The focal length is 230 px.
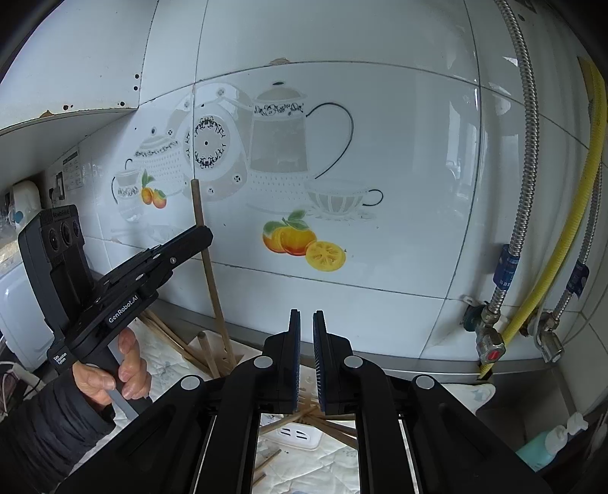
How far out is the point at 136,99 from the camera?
0.229 metres

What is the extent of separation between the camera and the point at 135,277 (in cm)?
12.3

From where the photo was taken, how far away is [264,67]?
189 mm

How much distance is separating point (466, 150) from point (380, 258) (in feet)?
0.502

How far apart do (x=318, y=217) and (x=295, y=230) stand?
0.099 feet

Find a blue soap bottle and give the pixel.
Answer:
(539, 450)

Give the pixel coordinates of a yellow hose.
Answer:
(571,229)

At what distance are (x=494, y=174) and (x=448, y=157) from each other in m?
0.059

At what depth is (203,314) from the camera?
1.224 feet

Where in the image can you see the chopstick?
[198, 205]

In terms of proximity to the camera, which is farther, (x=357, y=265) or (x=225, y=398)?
(x=357, y=265)

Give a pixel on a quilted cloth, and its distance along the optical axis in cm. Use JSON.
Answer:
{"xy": [163, 364], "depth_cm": 37.6}

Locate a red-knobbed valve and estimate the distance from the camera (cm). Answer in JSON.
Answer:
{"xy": [491, 355], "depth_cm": 17.6}

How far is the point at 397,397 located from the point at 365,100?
234mm

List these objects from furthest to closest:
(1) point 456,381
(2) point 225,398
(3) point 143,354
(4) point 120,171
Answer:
(3) point 143,354
(4) point 120,171
(1) point 456,381
(2) point 225,398

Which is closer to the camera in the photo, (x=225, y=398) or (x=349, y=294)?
(x=225, y=398)

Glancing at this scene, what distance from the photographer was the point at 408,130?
0.185 m

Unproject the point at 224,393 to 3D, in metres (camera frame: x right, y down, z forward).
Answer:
(-0.025, 0.042, 0.062)

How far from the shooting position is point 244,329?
0.350 m

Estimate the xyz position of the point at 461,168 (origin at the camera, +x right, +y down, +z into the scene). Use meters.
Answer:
(0.159, -0.090, 0.183)

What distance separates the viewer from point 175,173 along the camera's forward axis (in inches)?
10.68

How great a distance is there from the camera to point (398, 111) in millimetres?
179
